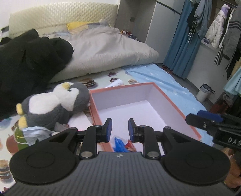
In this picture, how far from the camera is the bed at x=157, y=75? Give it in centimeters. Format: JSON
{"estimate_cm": 86.0}
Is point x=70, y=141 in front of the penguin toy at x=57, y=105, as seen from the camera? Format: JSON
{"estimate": true}
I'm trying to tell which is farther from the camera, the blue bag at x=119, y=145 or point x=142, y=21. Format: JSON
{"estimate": "point x=142, y=21"}
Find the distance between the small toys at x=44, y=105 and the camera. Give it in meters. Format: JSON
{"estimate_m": 0.332}
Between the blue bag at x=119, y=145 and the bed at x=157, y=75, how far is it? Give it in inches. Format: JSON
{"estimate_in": 27.0}
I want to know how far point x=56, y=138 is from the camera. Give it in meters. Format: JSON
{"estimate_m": 0.073}
